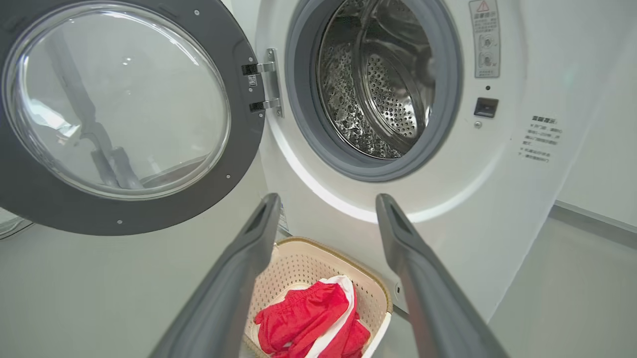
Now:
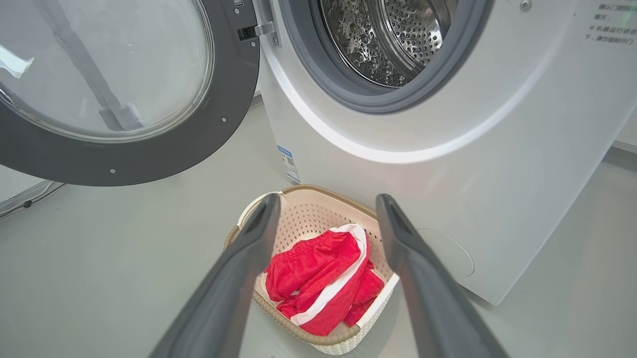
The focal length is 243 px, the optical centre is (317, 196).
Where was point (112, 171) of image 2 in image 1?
[119, 222]
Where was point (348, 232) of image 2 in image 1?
[337, 284]
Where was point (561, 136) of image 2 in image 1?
[509, 221]
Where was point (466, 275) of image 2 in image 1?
hidden
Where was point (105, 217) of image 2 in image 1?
[83, 257]
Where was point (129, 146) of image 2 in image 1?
[140, 201]
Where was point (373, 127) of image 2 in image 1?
[362, 193]
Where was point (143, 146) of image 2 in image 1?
[153, 201]
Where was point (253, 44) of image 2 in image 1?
[260, 115]
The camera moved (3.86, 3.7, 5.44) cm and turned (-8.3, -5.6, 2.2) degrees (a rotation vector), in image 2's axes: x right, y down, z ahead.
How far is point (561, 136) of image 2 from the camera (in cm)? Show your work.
Same point in image 1: (509, 221)
Lens distortion: too large to triangulate
Depth by eye ≈ 22.2 cm
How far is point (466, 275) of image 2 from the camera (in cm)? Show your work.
Same point in image 1: hidden, so can't triangulate
Depth by eye ≈ 42.4 cm
